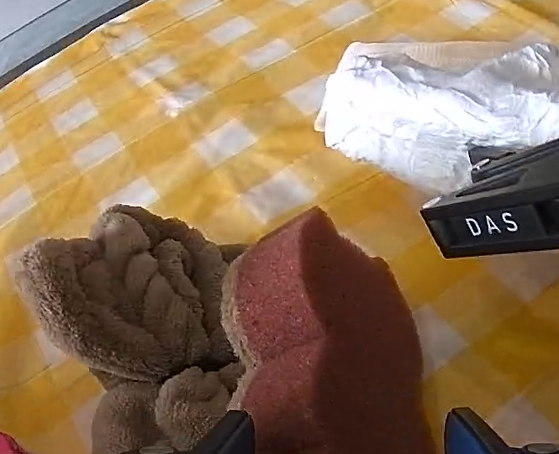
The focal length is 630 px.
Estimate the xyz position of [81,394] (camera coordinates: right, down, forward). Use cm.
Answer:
(-8.9, 7.2, 26.2)

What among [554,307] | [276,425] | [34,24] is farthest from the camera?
[34,24]

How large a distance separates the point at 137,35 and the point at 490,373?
358 mm

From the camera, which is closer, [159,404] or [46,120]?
[159,404]

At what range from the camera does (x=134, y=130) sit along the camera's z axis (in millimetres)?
374

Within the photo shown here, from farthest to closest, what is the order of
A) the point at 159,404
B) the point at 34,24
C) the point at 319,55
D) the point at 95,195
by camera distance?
the point at 34,24, the point at 319,55, the point at 95,195, the point at 159,404

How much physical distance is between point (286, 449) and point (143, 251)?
10.1 cm

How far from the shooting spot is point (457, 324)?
24.8 centimetres

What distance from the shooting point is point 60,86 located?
43.4 cm

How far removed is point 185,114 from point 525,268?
0.216m

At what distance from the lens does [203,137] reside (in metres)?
0.355

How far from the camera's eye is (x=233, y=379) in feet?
0.666

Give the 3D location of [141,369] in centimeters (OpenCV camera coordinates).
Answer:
(-4.5, 4.5, 19.5)

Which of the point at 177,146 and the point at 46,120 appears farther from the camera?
the point at 46,120

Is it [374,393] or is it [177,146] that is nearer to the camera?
[374,393]

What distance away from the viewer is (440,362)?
0.238 meters

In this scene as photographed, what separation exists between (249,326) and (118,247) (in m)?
0.066

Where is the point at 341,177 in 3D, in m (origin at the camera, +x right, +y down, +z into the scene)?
(0.031, -0.025, 0.314)

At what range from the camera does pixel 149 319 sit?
0.206 meters

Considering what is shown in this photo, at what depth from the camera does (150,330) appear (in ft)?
0.671

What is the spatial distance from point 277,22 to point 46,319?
303 millimetres

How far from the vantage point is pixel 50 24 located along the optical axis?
1.442 meters

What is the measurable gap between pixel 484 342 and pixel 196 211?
157 mm
